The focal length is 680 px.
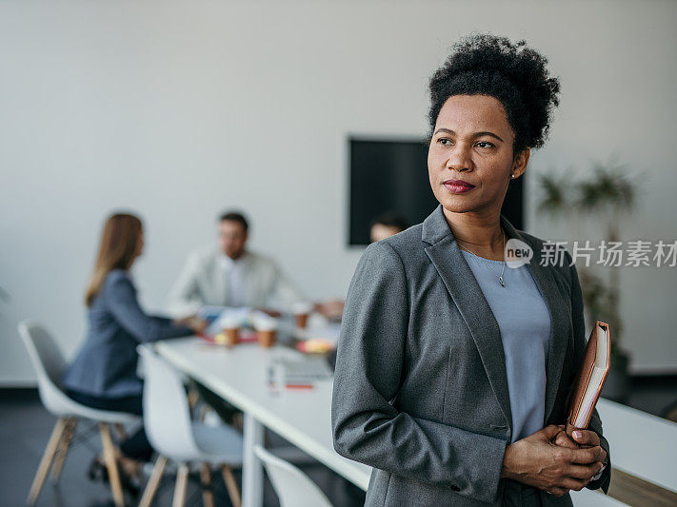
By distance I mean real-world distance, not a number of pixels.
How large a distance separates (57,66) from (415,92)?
2.79m

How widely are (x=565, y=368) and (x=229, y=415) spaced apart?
2516mm

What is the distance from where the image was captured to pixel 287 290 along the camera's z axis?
450 centimetres

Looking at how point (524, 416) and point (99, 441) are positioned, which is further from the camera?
point (99, 441)

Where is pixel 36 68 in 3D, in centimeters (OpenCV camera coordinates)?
(-223, -137, 499)

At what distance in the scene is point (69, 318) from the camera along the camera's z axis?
5.19m

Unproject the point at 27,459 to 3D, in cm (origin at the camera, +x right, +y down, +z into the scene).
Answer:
(-173, 115, 375)

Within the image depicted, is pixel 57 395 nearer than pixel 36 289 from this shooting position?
Yes

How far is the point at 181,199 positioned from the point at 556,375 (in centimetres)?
448

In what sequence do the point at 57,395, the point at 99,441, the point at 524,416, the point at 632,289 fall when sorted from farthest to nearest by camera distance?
1. the point at 632,289
2. the point at 99,441
3. the point at 57,395
4. the point at 524,416

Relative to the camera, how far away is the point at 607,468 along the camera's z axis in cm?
115

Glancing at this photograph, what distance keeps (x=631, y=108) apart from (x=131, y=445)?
5.06 meters

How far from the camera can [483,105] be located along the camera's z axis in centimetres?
107

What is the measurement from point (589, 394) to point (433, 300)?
0.30 metres

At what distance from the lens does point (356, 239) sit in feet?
18.3

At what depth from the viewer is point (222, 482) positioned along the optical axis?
11.3 ft

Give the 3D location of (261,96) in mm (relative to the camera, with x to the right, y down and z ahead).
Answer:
(-609, -1241, 5349)

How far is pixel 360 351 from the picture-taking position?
1.02m

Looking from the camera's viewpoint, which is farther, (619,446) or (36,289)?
(36,289)

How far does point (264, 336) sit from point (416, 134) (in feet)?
9.93

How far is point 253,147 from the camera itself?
17.6 ft

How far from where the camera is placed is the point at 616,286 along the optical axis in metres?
5.95

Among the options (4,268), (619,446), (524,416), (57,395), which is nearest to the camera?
(524,416)
